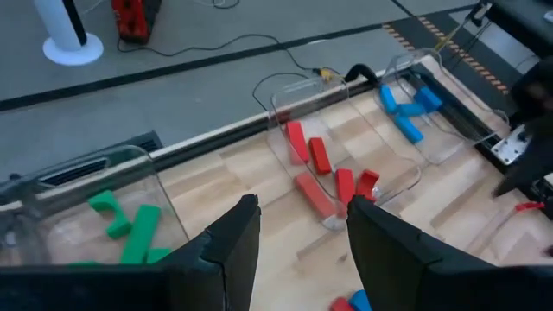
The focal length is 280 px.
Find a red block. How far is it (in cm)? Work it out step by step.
Pixel: (320, 155)
Edges: (313, 137), (325, 175)
Size in pixels = sqrt((325 - 313)^2 + (175 - 137)^2) = 40 px
Real size: about 7.8 cm
Distance from the camera = focal length * real size / size in pixels = 280 * 7.8 / 40 = 54.6 cm
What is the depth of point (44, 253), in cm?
36.4
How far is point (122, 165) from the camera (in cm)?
43.4
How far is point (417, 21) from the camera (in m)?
2.823
